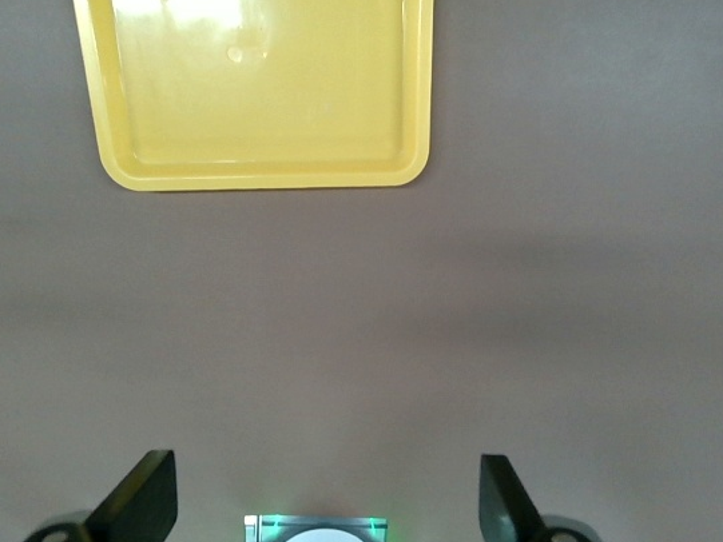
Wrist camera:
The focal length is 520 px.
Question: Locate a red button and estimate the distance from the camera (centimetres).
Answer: There isn't a red button in this view.

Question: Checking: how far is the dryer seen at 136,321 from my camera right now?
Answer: I don't see the dryer anywhere in the frame.

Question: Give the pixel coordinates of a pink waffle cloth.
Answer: I'd need a view that shows the pink waffle cloth, and this one doesn't.

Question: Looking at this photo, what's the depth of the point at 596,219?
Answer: Around 59.1 centimeters.

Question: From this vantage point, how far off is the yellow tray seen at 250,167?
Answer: 55.2 centimeters or so.

